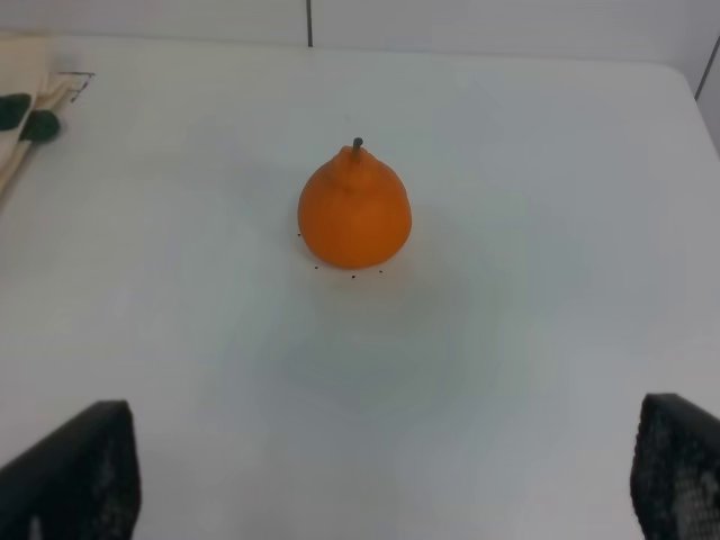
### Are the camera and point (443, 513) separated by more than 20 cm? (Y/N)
Y.

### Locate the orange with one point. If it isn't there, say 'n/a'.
(354, 210)

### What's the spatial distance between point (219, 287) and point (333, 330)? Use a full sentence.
The vector from point (219, 287) to point (333, 330) has a length of 8.7 cm.

